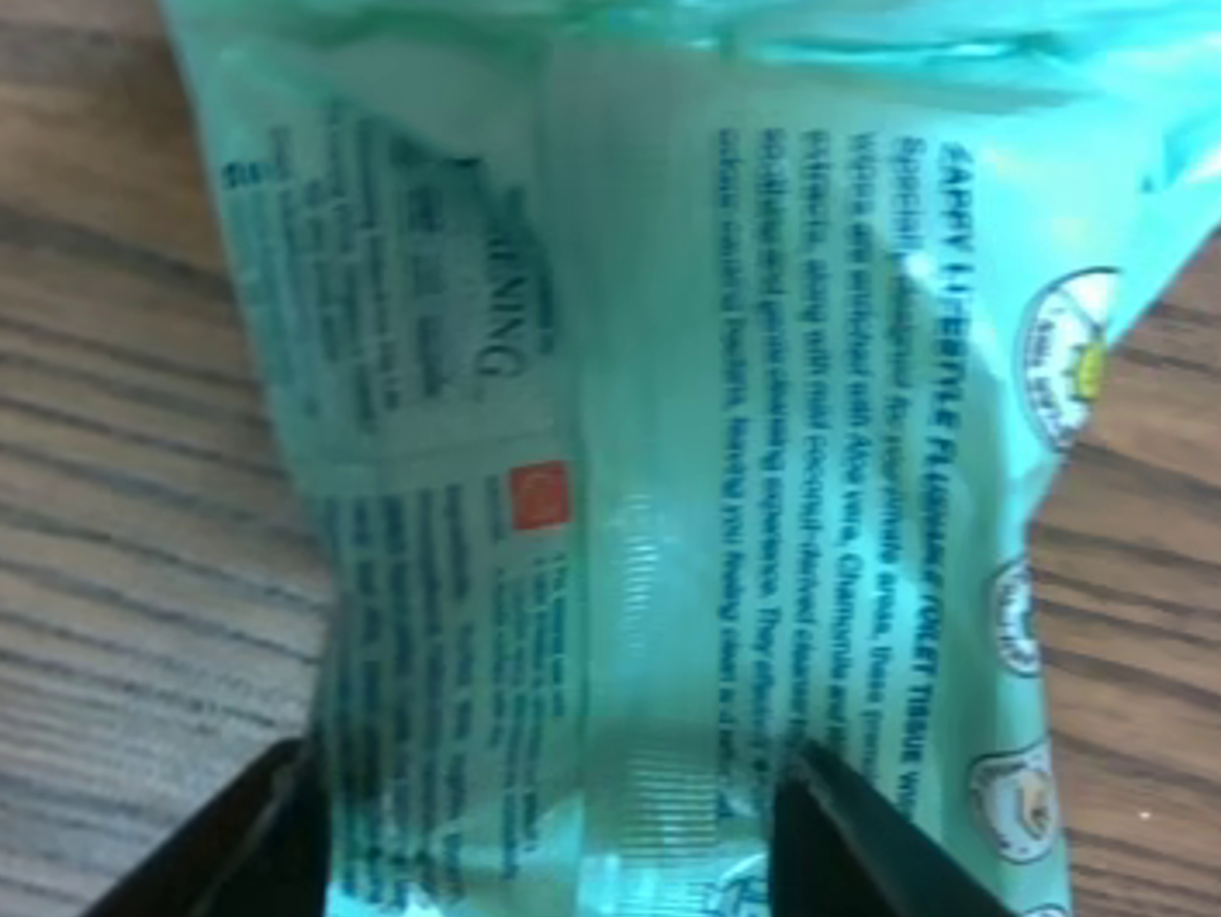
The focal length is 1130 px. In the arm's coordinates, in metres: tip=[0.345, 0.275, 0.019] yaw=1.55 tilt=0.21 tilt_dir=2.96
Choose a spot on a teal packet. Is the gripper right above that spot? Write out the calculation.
Teal packet: pixel (710, 230)
Where the gripper would land: (540, 805)
Gap right in the image ≈ 0.013 m
Gap up in the image ≈ 0.048 m
Image right, in the arm's axes = (cos(yaw), sin(yaw)) = (cos(1.55), sin(1.55)) = (0.021, 1.000)
Image up, in the arm's axes = (-sin(yaw), cos(yaw)) = (-1.000, 0.021)
Move = gap right × image right + gap up × image up = 0.013 × (0.021, 1.000) + 0.048 × (-1.000, 0.021) = (-0.048, 0.014) m
Target = tip + move = (0.345, 0.275) + (-0.048, 0.014) = (0.297, 0.289) m
Length of the move = √((-0.048)² + 0.014²) = 0.050 m
Lined up (within 0.02 m)? 0.050 ≥ 0.02, so no
